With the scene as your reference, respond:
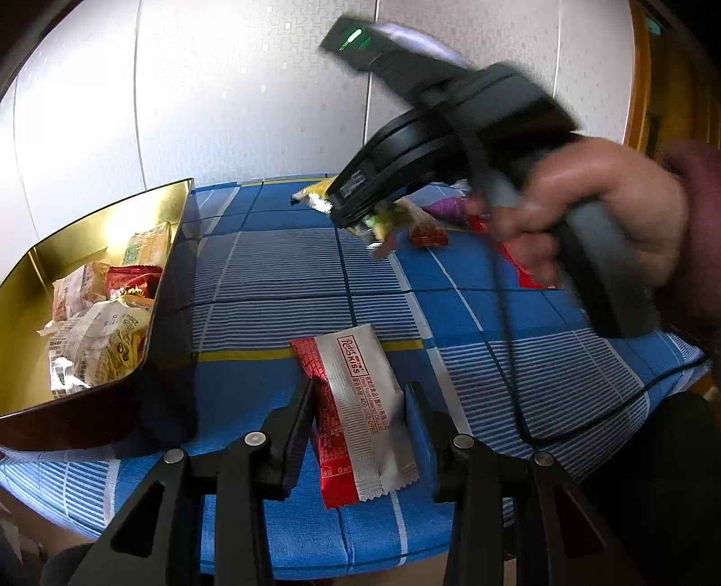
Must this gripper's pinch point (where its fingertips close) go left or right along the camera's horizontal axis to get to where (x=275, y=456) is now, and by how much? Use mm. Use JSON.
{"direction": "left", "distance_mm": 24}

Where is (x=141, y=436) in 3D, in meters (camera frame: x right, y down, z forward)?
(-0.089, 0.050, 0.079)

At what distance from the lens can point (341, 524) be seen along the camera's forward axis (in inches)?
3.28

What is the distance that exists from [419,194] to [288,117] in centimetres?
23.6

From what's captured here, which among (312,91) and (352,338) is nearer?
(352,338)

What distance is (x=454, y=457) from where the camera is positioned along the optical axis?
0.07 meters

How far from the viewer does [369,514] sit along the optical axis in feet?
0.28

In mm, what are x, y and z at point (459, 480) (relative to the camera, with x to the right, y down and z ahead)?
(28, 47, 64)

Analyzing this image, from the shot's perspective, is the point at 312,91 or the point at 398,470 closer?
the point at 398,470

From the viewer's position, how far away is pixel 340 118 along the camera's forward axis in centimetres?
35.4

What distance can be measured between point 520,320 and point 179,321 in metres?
0.22

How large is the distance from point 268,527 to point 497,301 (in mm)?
200

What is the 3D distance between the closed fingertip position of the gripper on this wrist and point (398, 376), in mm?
22

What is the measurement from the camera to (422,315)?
0.567 feet

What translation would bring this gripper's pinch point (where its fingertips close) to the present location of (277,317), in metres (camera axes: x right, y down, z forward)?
(-0.049, -0.033, 0.032)

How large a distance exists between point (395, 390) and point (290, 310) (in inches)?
3.37

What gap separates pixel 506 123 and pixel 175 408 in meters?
0.16

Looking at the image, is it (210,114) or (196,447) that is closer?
(196,447)

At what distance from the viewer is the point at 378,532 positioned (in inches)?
3.18

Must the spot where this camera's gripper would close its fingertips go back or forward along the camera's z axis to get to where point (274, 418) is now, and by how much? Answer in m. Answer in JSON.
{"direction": "back", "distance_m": 0.042}

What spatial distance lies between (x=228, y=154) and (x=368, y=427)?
0.44 m

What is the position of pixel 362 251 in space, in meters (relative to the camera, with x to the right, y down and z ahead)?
(0.004, -0.052, 0.226)

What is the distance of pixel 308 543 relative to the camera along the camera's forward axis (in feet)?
0.25

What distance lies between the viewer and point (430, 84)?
72mm

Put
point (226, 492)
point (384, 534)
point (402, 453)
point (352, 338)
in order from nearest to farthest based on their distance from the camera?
1. point (226, 492)
2. point (384, 534)
3. point (402, 453)
4. point (352, 338)

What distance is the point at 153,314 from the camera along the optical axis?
8.6cm

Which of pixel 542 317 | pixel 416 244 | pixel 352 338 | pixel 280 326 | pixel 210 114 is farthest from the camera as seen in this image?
pixel 210 114
